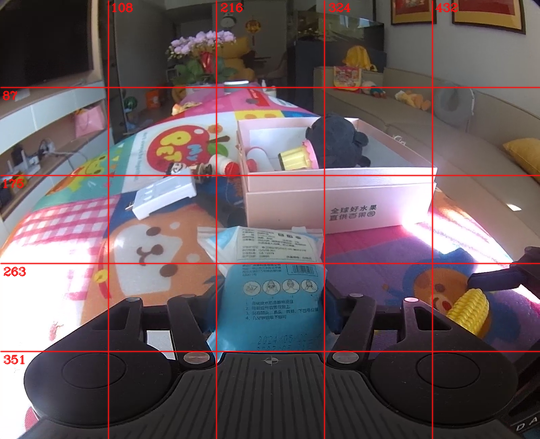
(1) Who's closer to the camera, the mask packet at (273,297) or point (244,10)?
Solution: It looks like the mask packet at (273,297) is nearer.
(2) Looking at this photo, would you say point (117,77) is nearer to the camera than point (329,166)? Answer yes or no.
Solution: No.
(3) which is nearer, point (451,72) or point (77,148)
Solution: Point (451,72) is closest.
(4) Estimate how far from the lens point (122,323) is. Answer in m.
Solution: Depth: 0.08 m.
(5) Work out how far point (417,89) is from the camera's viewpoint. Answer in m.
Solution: It's roughly 1.48 m from the lens.
